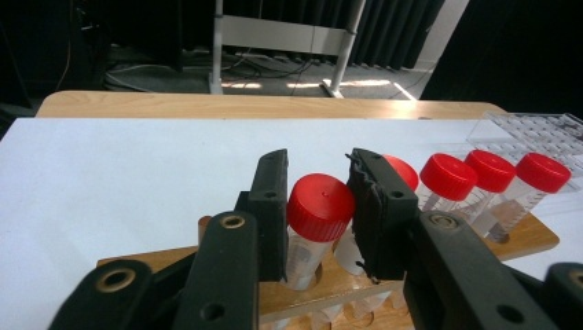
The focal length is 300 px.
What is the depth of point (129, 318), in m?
0.047
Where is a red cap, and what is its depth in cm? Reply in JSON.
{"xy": [321, 204], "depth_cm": 8.6}
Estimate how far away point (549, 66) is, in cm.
107.5
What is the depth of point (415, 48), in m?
2.482
